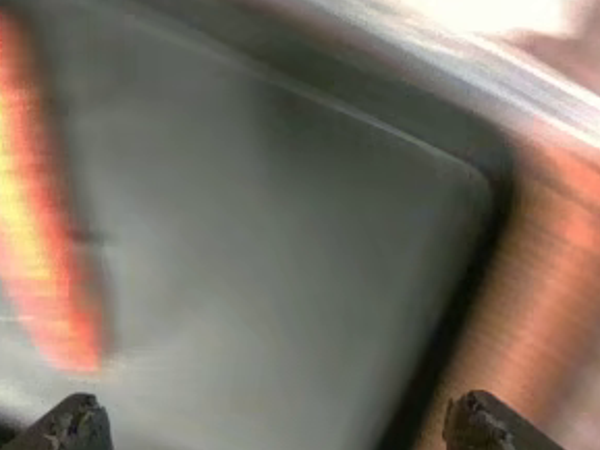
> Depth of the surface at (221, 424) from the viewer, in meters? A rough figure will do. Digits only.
0.26
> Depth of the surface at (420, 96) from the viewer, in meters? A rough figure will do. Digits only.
0.24
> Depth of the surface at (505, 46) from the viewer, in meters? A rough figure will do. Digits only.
0.25
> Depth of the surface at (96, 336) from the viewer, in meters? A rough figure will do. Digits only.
0.25
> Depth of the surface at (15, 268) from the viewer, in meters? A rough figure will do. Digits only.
0.24
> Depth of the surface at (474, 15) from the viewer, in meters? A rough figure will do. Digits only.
0.24
